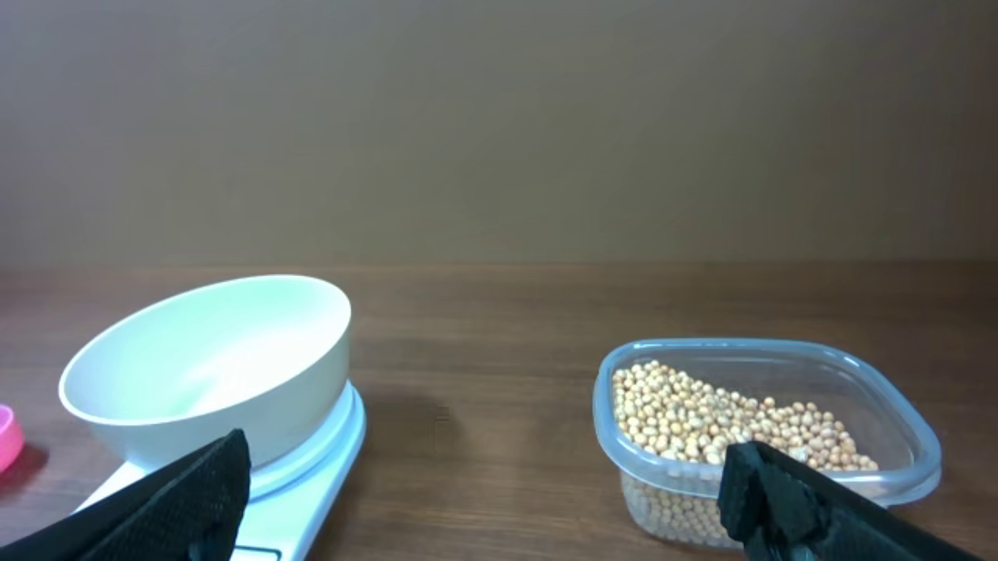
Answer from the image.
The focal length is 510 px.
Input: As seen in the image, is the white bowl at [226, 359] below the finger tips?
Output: No
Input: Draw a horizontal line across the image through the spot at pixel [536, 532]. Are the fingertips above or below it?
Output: Above
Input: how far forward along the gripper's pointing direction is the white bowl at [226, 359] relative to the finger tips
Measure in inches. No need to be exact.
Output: 10 inches
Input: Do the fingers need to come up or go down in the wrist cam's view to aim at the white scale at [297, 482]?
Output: Down
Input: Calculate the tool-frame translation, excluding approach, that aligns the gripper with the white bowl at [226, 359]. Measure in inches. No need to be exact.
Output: 8 inches to the left, 6 inches down
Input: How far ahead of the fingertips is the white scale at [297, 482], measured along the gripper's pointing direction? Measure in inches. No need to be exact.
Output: 6 inches
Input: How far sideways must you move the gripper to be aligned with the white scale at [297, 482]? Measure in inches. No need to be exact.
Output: 5 inches to the left
